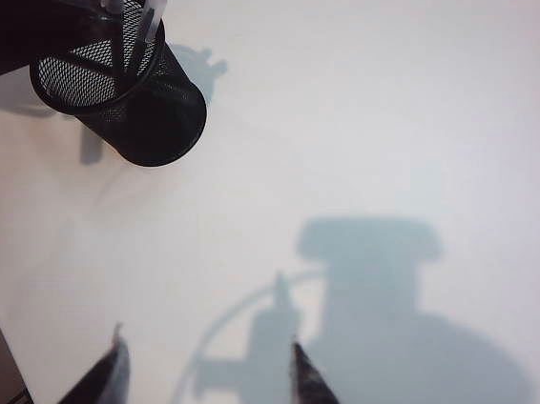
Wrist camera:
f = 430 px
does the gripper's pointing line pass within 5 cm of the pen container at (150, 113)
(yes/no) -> No.
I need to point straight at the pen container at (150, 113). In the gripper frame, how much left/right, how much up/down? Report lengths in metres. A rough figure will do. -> Left by 0.06 m / down by 0.03 m.
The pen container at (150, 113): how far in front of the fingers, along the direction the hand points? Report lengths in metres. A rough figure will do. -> About 0.20 m.
